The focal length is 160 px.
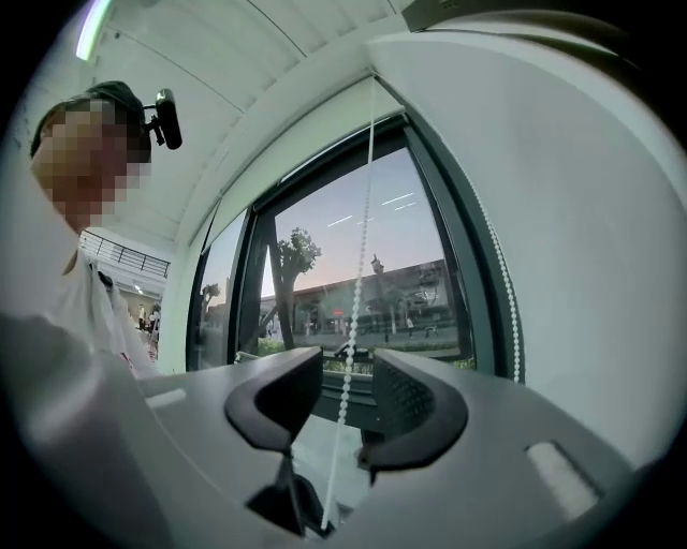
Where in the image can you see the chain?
[505,278]

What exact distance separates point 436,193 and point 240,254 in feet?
2.656

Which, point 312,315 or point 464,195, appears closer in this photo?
point 464,195

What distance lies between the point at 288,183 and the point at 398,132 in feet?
1.629

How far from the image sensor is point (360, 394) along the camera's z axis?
0.292m

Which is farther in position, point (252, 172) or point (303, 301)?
point (252, 172)

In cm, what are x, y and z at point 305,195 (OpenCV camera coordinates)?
(-18.0, -32.2, 63.8)

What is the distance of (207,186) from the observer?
135.0cm

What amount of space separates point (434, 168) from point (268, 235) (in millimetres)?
711

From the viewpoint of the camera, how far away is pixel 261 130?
0.934 meters

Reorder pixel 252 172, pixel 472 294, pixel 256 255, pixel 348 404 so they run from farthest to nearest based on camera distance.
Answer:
pixel 252 172, pixel 256 255, pixel 348 404, pixel 472 294

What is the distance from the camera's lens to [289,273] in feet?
1.902

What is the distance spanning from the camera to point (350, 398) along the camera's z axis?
0.297 metres

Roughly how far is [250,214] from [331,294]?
67.5cm

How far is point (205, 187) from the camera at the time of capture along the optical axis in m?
1.362

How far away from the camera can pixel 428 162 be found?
34.2 centimetres

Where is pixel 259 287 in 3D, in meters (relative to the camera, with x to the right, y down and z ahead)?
(-0.394, 0.073, 0.667)

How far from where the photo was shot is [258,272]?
0.695 meters
